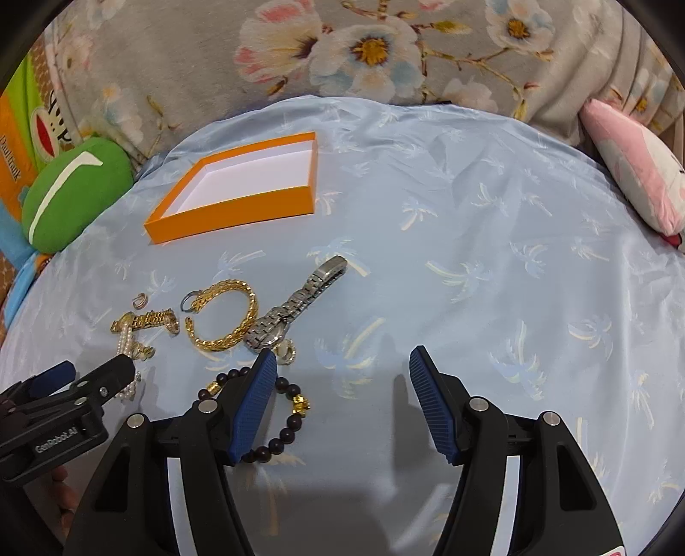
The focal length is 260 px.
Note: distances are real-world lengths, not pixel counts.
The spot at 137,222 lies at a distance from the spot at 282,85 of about 14.6 inches.
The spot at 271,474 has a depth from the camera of 4.1 inches.
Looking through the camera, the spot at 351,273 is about 7.7 inches away.
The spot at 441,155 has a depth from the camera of 12.6 inches.
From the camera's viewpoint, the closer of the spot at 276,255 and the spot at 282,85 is the spot at 276,255.
